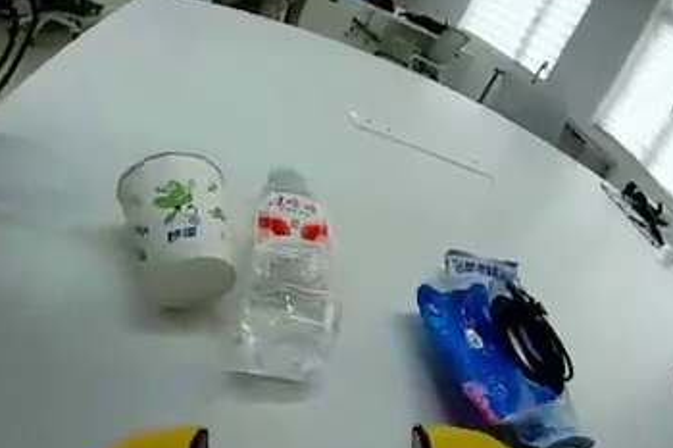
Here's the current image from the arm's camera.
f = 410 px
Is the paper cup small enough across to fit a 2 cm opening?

No

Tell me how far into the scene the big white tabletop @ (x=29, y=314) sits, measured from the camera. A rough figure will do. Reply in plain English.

20 cm from the camera.

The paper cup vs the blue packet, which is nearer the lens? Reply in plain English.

The paper cup, it seems.

